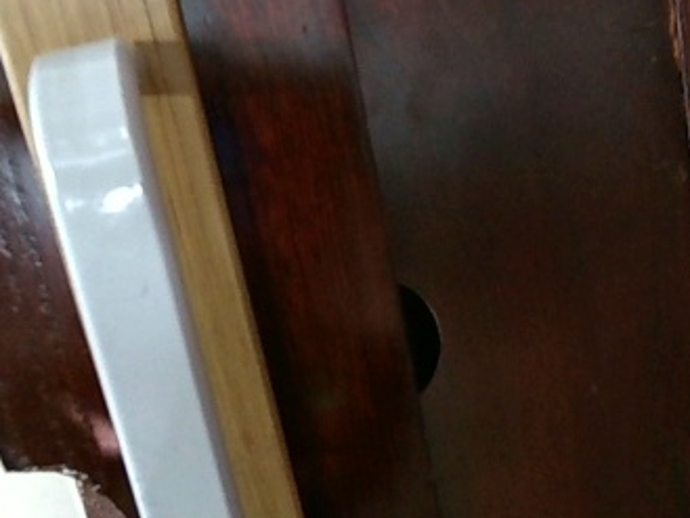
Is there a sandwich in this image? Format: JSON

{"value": false}

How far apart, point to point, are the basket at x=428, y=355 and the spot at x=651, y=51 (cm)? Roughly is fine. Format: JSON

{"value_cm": null}

